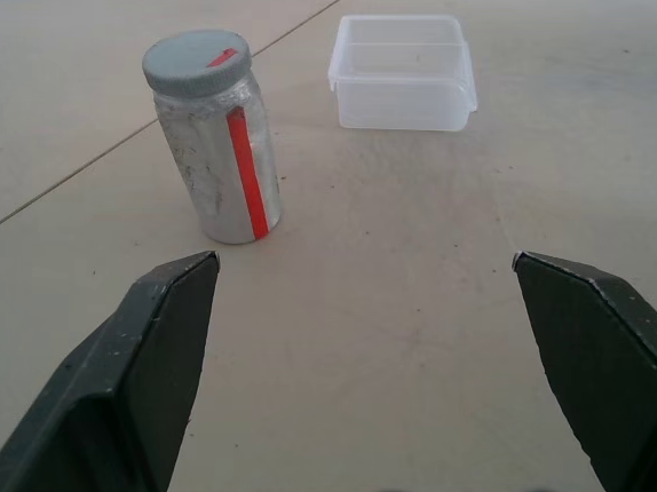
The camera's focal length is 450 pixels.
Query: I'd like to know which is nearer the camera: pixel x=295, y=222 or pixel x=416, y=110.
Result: Pixel x=295, y=222
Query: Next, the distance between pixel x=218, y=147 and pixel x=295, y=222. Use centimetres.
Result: 6.6 cm
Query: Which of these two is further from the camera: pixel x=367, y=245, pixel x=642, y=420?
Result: Pixel x=367, y=245
